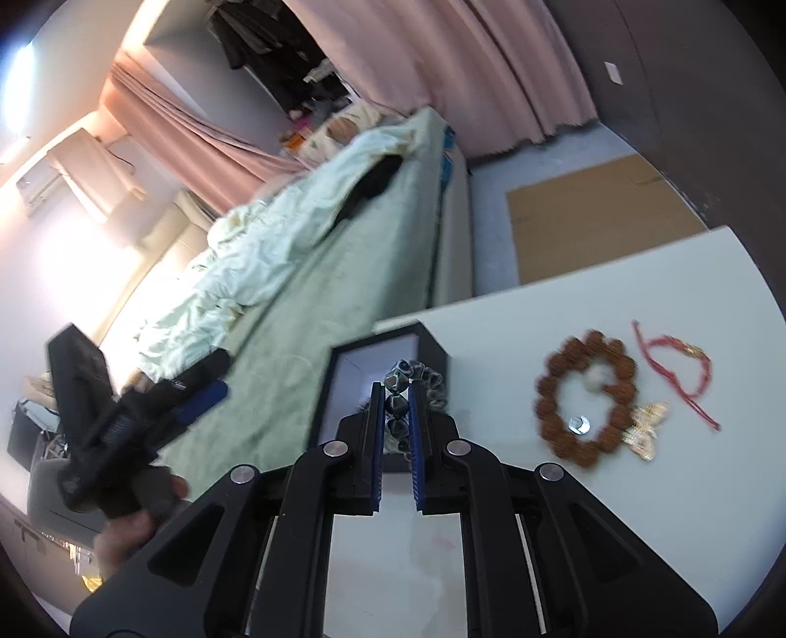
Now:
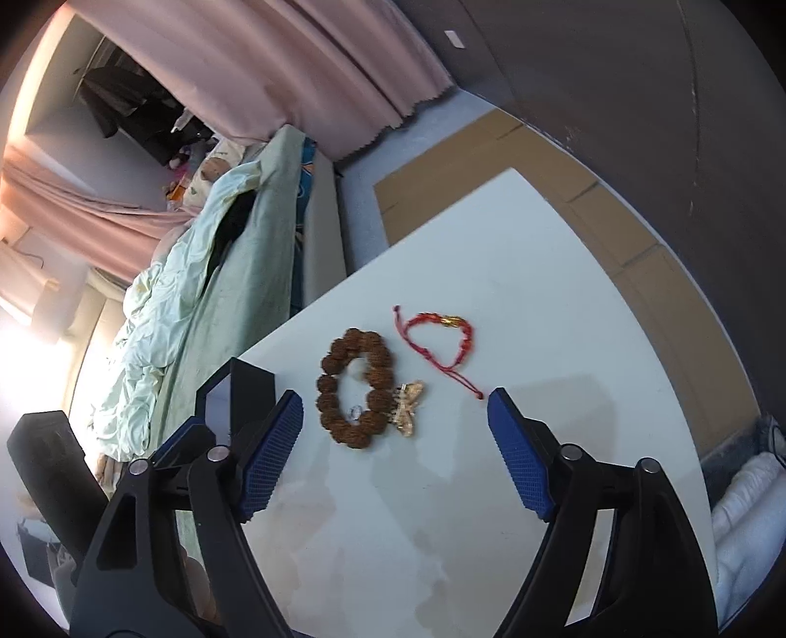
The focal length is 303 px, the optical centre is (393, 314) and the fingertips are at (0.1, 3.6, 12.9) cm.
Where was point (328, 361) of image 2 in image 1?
[559, 361]
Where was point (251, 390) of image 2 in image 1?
[430, 367]
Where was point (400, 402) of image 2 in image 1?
[639, 422]
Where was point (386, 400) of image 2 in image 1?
[627, 417]
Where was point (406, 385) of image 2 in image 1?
[649, 405]
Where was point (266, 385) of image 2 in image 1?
[441, 367]
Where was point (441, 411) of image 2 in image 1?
[679, 439]
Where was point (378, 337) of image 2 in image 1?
[622, 348]
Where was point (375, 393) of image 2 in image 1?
[621, 407]
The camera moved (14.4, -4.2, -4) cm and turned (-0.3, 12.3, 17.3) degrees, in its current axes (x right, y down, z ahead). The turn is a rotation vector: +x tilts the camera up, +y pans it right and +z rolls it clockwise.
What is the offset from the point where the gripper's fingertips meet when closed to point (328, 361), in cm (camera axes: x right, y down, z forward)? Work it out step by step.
In image 1: (559, 361)
Lens distortion: too large to triangulate
Depth ≈ 26.9 cm
Right of the camera ≈ -5.9 cm
Down from the camera ≈ 4.3 cm
From the fingertips = (right, down, depth) − fingertips = (-5.9, 4.3, 26.9) − (0.1, 3.6, 12.9) = (-6.0, 0.7, 14.0) cm
If I closed now, would that point be between the fingertips? no
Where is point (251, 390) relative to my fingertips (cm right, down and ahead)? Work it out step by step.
In image 1: (430, 367)
Lens distortion: too large to triangulate
Depth ≈ 29.4 cm
Right of the camera ≈ -15.4 cm
Down from the camera ≈ 8.2 cm
From the fingertips = (right, down, depth) − fingertips = (-15.4, 8.2, 29.4) − (0.1, 3.6, 12.9) = (-15.5, 4.6, 16.5) cm
If I closed now, would that point be between the fingertips? no
